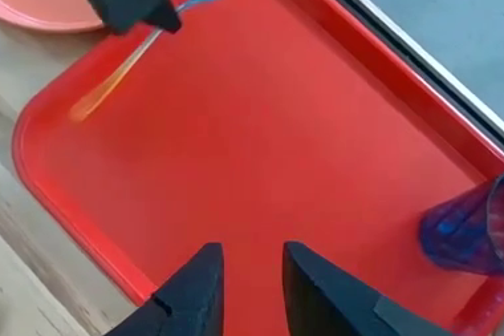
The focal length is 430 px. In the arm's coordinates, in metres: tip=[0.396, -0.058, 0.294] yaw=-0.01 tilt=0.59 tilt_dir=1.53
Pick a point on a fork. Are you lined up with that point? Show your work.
Fork: pixel (97, 96)
Spot straight below the gripper: (219, 280)
Offset right in the image ~ -0.123 m
Offset up in the image ~ 0.181 m
Image right, in the arm's axes = (cos(yaw), sin(yaw)) = (cos(-0.01), sin(-0.01)) = (1.000, -0.010)
Image up, in the arm's axes = (-sin(yaw), cos(yaw)) = (0.010, 1.000)
Move = offset right * image right + offset up * image up = -0.123 * (1.000, -0.010) + 0.181 * (0.010, 1.000) = (-0.121, 0.182) m
New position = tip + move = (0.396, -0.058) + (-0.121, 0.182) = (0.275, 0.124) m
Distance to move = sqrt((-0.121)**2 + 0.182**2) = 0.219 m
Lined up (within 0.02 m)? 0.219 >= 0.02, so no
